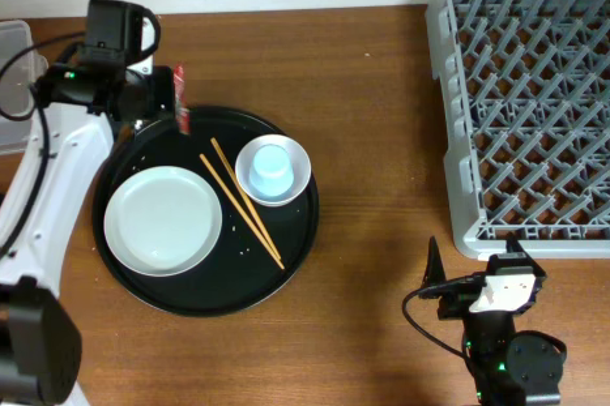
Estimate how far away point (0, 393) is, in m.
0.482
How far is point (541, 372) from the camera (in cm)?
59.4
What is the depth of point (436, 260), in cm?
73.6
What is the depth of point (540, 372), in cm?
59.4
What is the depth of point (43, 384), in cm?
46.7
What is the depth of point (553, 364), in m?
0.597
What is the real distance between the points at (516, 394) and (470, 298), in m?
0.126
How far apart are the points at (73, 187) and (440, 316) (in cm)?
47.8
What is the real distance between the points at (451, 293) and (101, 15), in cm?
49.9
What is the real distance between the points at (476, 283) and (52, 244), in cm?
48.5
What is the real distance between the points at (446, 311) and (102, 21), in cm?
51.6
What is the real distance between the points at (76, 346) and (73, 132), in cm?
18.5
